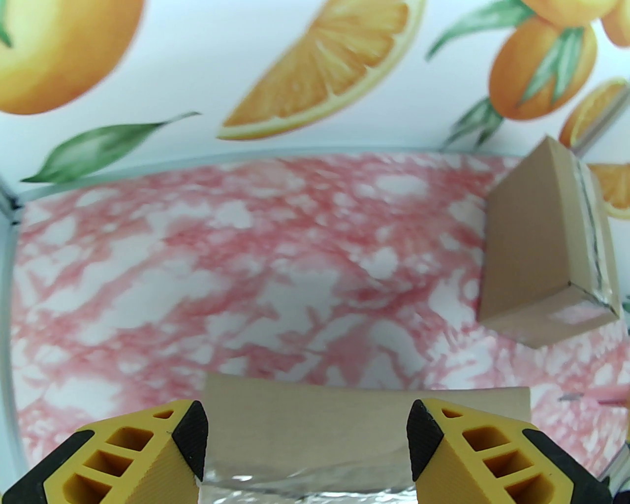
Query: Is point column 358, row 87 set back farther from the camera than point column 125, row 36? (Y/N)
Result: Y.
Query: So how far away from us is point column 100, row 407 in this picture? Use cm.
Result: 27.8 cm.
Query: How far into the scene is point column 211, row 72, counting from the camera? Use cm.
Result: 32.2 cm.
